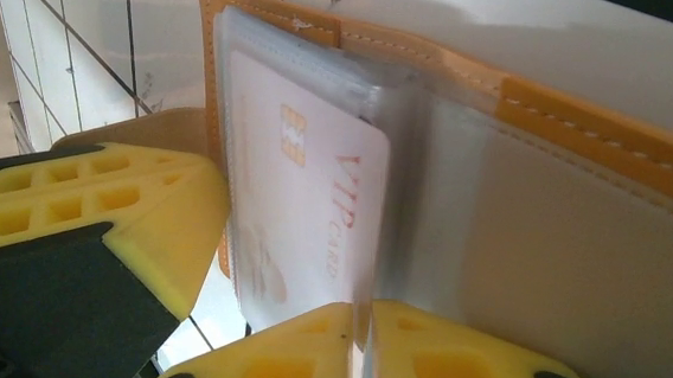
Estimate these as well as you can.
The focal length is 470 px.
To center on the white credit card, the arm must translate left.
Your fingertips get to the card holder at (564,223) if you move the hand 1.2 in right, 1.2 in up and 0.3 in back.
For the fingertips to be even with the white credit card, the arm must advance 0.4 in.
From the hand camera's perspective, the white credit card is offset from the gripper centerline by 1.2 in up.
